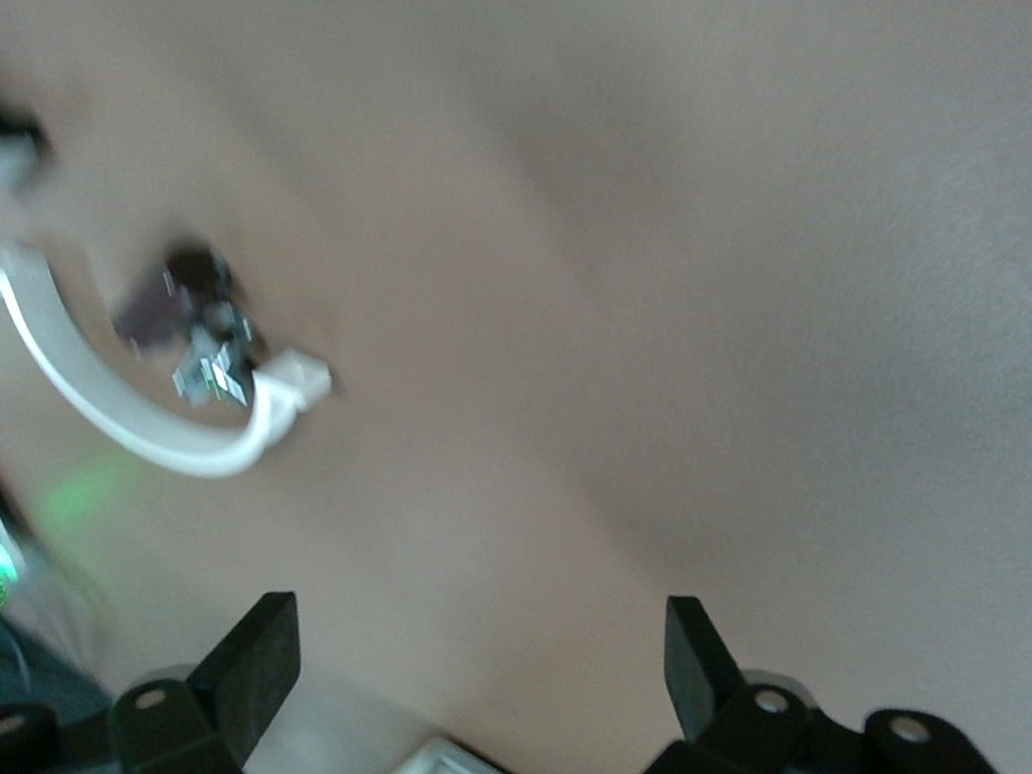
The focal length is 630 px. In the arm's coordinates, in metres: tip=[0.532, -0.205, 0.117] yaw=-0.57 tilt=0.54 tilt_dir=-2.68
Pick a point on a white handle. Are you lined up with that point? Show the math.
White handle: at (292, 382)
Spot straight below the gripper: (580, 392)
Offset right in the picture ≈ -0.137 m
Offset up in the picture ≈ -0.009 m
Picture right, in the arm's axes = (cos(yaw), sin(yaw)) = (cos(-0.57), sin(-0.57)) = (0.842, -0.540)
Picture up, in the arm's axes = (-sin(yaw), cos(yaw)) = (0.540, 0.842)
Move = offset right * picture right + offset up * picture up = -0.137 * (0.842, -0.540) + (-0.009) * (0.540, 0.842) = (-0.120, 0.066) m
New position = tip + move = (0.532, -0.205) + (-0.120, 0.066) = (0.412, -0.139) m
Length of the move = sqrt((-0.120)^2 + 0.066^2) = 0.137 m
Lined up (within 0.02 m)? 0.137 >= 0.02, so no
